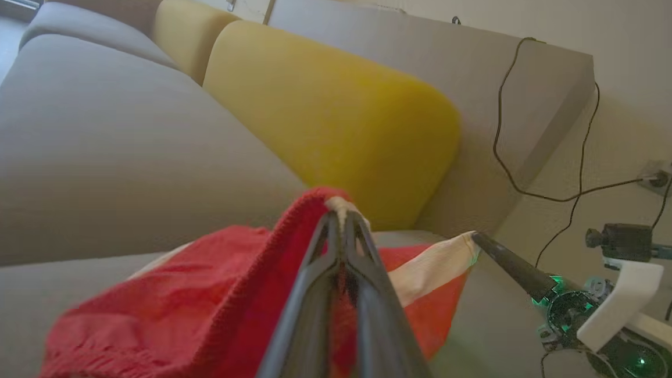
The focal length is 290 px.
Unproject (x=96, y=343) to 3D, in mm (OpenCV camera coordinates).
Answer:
(-158, 102, 179)

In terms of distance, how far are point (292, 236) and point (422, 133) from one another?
2.015 ft

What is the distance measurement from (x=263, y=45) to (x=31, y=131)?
793 mm

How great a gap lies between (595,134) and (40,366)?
1.136 meters

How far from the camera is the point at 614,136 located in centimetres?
74.8

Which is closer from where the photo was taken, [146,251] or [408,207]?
[146,251]

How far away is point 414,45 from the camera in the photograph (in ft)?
3.100

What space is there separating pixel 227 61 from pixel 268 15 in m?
0.621

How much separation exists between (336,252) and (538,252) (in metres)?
0.982

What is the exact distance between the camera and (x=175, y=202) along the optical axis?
1.411 feet

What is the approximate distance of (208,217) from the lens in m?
0.459

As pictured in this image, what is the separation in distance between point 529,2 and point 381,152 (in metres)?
0.827

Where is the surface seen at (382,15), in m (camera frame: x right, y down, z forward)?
(0.174, -0.640, 1.052)

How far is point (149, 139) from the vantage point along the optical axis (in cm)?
52.3

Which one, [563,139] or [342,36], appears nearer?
[563,139]

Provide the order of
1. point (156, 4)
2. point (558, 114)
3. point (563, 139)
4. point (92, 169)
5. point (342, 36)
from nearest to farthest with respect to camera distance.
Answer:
point (92, 169)
point (558, 114)
point (563, 139)
point (342, 36)
point (156, 4)

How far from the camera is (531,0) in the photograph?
3.043ft

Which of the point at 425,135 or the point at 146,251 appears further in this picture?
the point at 425,135

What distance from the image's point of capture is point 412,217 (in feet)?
2.782

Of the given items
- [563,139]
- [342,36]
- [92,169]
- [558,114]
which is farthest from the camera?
[342,36]

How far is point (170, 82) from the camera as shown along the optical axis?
98.3 centimetres

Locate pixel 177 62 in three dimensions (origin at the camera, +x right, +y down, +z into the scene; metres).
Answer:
(-0.889, -0.712, 1.601)

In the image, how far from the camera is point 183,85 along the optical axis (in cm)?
102.8
